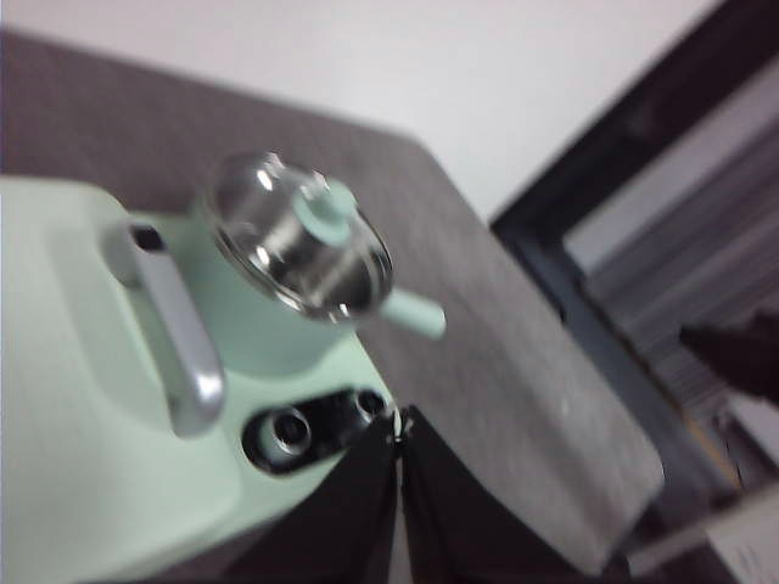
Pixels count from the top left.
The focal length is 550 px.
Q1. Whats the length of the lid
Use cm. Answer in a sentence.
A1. The actual length of the lid is close to 14.9 centimeters.

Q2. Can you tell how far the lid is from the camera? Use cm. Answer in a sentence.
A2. Seen from the camera, the lid lies at a depth of 41.1 centimeters.

